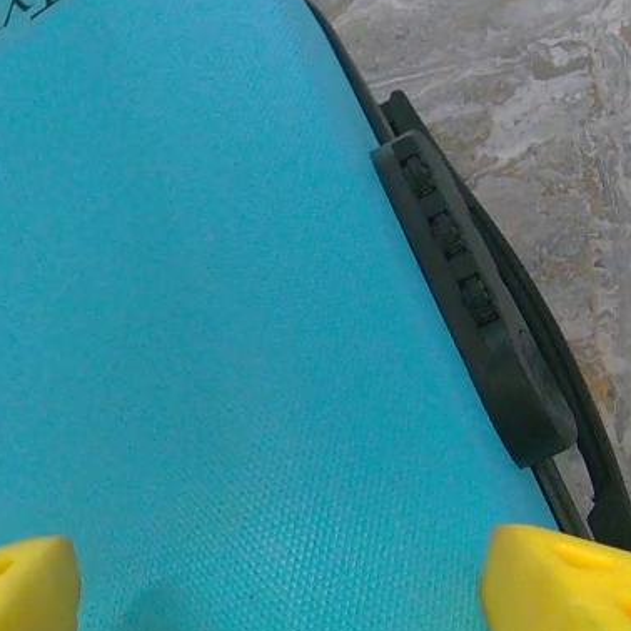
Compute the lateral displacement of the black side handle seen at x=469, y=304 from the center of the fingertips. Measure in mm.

About 36 mm right.

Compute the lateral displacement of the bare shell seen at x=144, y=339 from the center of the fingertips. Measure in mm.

About 25 mm left.

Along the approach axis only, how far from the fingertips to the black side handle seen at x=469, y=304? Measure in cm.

Something like 4.3 cm.

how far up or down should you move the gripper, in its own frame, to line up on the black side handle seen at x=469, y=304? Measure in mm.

You'd move 22 mm up.

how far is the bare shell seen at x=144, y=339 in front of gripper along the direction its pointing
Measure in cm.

That'd be 4.1 cm.

